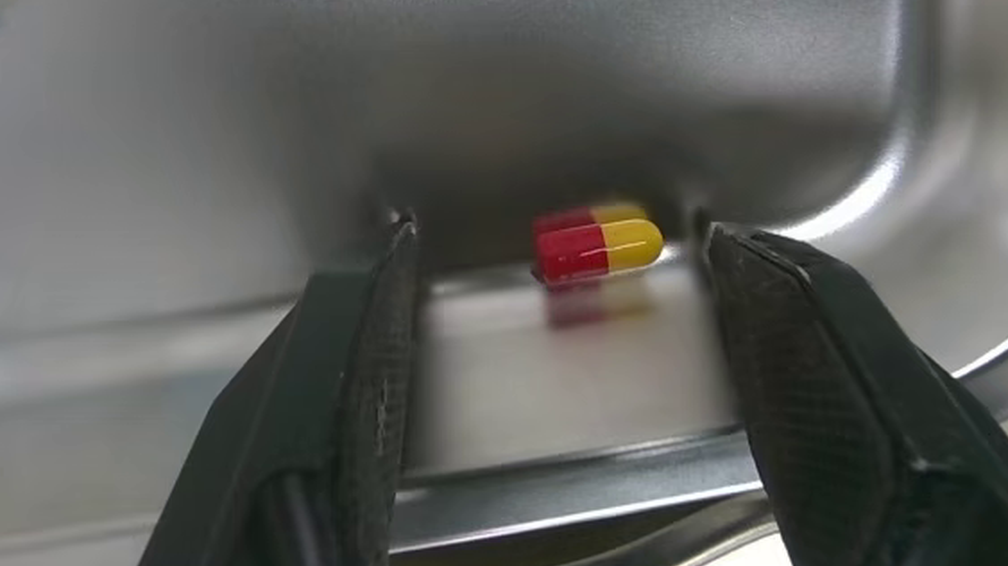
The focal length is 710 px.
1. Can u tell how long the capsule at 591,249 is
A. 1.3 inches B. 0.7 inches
B. 0.7 inches
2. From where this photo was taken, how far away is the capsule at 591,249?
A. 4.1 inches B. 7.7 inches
A. 4.1 inches
